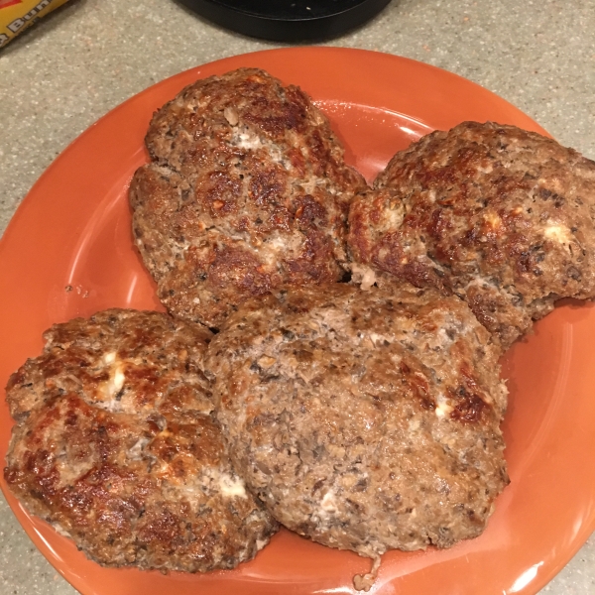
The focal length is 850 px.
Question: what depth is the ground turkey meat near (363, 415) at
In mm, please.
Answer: 318

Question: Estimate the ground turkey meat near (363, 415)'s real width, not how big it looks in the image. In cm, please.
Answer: 12.2

